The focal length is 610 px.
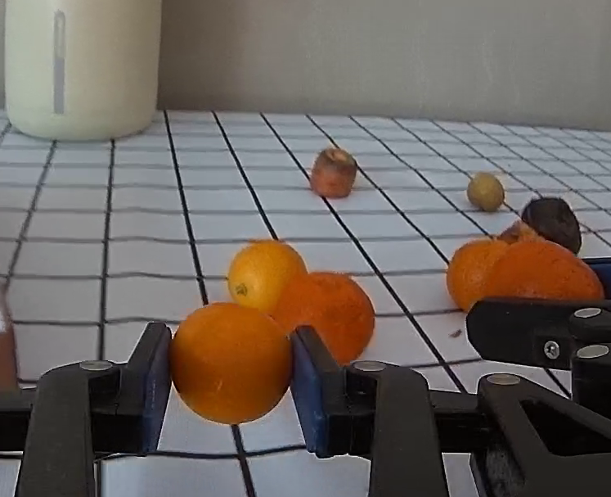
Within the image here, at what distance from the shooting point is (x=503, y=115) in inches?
27.78

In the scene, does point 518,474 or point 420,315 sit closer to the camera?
point 518,474

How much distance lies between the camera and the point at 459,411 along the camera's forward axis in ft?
0.320

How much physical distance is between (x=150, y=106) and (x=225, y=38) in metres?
0.139

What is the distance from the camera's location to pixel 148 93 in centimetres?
48.5

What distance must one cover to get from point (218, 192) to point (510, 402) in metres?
0.323

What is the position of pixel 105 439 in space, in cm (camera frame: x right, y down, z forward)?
(-3.3, 3.3, 9.8)

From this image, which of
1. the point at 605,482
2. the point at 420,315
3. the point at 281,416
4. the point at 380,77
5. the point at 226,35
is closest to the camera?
the point at 605,482

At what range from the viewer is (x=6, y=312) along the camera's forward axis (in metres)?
0.168

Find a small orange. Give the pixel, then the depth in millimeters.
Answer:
(231, 362), 135 millimeters

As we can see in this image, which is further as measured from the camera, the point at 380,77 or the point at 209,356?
the point at 380,77

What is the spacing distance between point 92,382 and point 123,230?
0.245 m

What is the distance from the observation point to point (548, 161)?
1.838 feet

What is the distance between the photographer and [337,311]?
0.766 feet

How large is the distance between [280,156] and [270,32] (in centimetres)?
18.4

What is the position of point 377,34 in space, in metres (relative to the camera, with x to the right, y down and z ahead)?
(0.080, -0.224, 0.622)

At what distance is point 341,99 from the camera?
0.641 m

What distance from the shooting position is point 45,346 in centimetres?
22.8

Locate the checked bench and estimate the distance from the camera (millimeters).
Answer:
(151,217), 352 millimeters
